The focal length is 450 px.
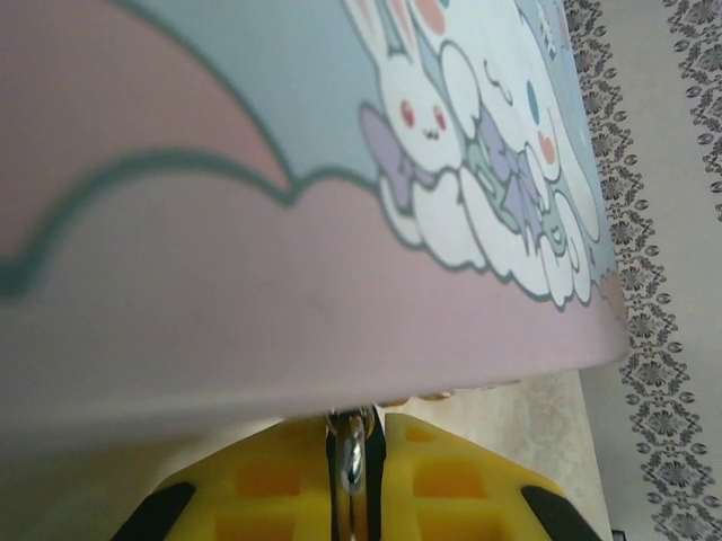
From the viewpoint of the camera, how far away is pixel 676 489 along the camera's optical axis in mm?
523

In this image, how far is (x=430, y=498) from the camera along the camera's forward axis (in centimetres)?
6.1

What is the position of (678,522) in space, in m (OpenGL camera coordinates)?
(0.385, -0.294, -0.521)

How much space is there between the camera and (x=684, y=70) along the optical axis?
1.745 ft

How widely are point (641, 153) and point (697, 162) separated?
0.196 feet

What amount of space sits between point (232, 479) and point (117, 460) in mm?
35

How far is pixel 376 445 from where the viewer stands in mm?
74

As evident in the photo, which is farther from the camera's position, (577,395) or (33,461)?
(577,395)

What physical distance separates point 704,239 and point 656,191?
0.257 feet

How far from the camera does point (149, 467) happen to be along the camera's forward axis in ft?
0.299

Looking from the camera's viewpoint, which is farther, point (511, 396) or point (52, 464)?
point (511, 396)

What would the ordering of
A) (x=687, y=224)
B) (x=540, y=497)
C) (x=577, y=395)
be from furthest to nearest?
(x=687, y=224) → (x=577, y=395) → (x=540, y=497)

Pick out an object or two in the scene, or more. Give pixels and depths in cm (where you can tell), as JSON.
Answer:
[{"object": "padlock", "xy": [350, 468], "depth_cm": 6.9}, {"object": "tin", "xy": [339, 225]}]

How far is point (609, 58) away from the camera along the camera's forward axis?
1.889 feet

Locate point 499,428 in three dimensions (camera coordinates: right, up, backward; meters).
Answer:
(0.087, -0.092, -0.262)

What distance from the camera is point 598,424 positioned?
57.1 cm

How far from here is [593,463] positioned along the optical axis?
18.90 inches

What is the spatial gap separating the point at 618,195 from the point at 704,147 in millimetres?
100
